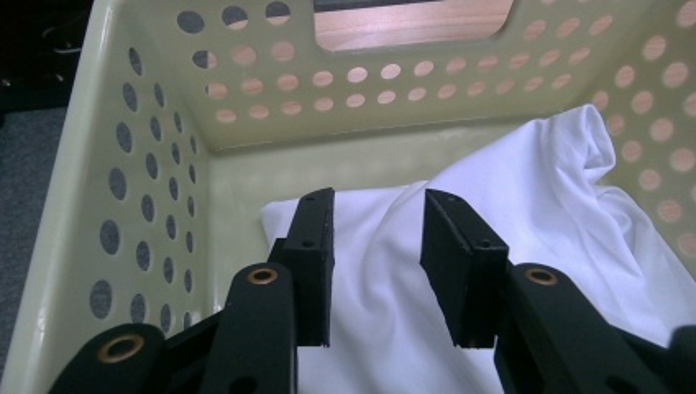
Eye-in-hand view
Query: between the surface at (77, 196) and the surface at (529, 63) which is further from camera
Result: surface at (529, 63)
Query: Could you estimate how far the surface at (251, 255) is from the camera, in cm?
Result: 15.6
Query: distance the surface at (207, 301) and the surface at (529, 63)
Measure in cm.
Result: 17.6
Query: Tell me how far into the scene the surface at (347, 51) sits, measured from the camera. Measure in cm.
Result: 14.5
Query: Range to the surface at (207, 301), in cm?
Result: 14.3
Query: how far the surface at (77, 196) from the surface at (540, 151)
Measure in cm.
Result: 14.6
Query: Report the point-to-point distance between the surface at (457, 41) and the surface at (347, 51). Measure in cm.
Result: 4.7
